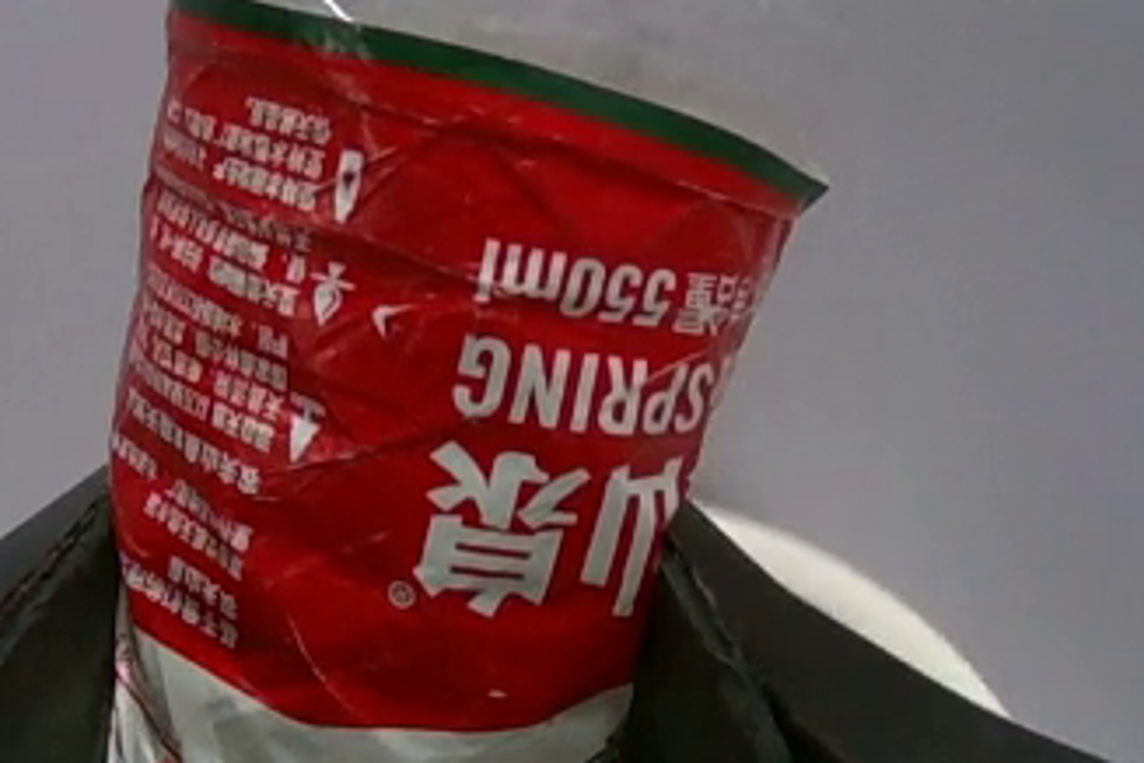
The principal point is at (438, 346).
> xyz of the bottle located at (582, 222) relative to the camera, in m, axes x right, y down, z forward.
(0.011, -0.009, 0.105)
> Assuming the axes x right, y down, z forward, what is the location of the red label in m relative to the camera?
(0.001, -0.004, 0.106)
